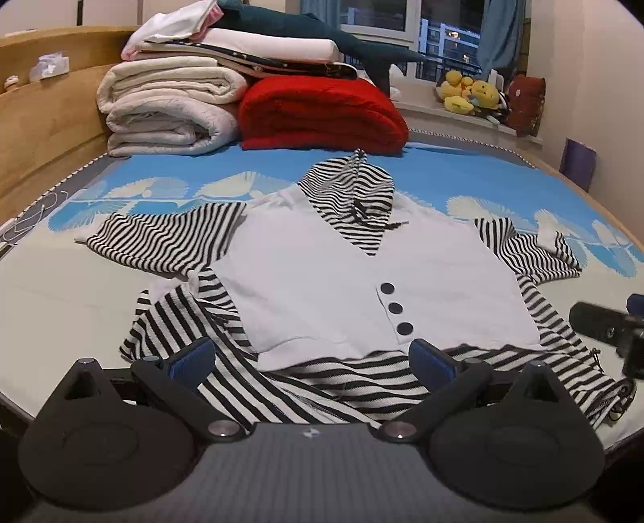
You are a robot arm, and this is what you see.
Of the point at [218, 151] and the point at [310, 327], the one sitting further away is the point at [218, 151].
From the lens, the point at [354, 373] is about 288 millimetres away.
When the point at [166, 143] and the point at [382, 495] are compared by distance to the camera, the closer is the point at [382, 495].
